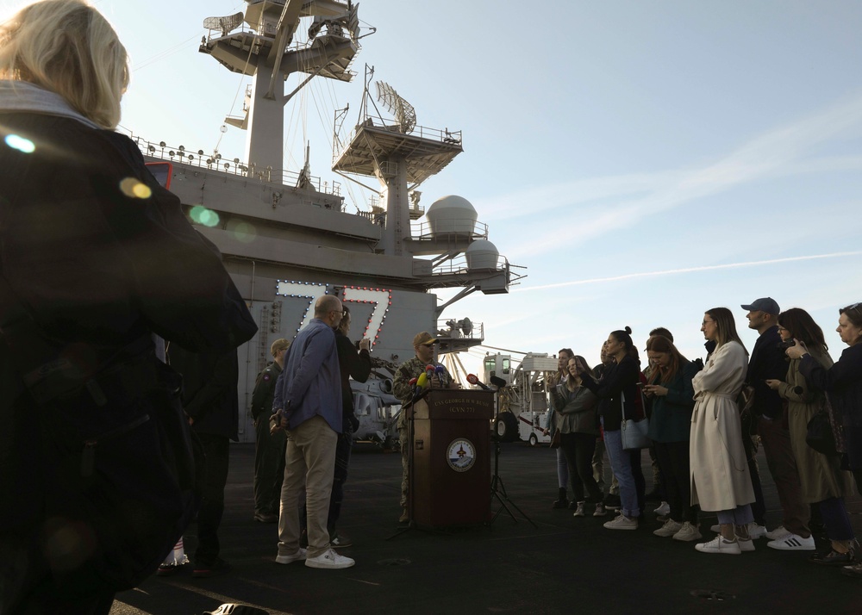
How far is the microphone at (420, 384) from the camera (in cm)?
572.3
